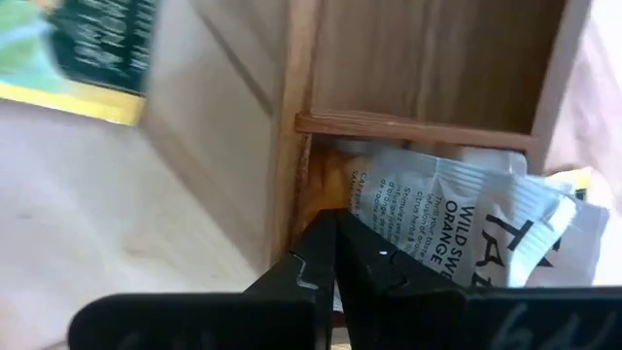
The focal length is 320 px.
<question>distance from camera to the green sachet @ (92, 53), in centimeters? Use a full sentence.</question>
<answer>The green sachet @ (92, 53) sits 10.5 cm from the camera.</answer>
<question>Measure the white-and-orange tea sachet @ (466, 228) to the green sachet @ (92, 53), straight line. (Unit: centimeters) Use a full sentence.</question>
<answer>A string stretched from the white-and-orange tea sachet @ (466, 228) to the green sachet @ (92, 53) would measure 13.0 cm.</answer>
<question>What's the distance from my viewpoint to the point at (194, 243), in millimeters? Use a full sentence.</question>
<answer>Relative to the camera, the point at (194, 243) sits at a depth of 133 mm.</answer>
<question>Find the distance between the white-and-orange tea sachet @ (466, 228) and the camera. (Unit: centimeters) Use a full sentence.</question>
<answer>The distance between the lens and the white-and-orange tea sachet @ (466, 228) is 8.7 cm.</answer>
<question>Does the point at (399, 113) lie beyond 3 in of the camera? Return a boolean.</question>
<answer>true</answer>
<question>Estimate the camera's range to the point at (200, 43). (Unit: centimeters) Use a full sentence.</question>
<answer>From the lens, the point at (200, 43) is about 11.3 cm away.</answer>
